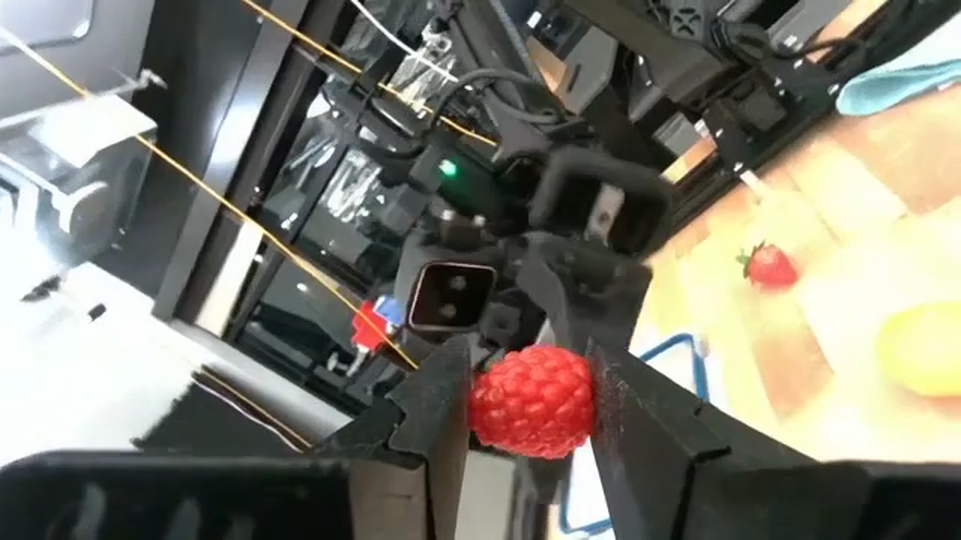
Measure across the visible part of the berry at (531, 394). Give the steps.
Physical size ~ 2.1 cm
Opposite edges: (531, 347), (531, 456)
Apparent size = 456 - 347 = 109 px
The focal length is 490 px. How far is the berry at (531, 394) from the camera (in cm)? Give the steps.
Depth = focal length * physical size / apparent size = 490 * 2.1 / 109 = 9.4 cm
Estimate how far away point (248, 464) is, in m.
0.035
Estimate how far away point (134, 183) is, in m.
3.458
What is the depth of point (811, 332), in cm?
35.2
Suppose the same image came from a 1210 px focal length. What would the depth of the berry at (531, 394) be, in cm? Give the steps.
Depth = focal length * physical size / apparent size = 1210 * 2.1 / 109 = 23.3 cm
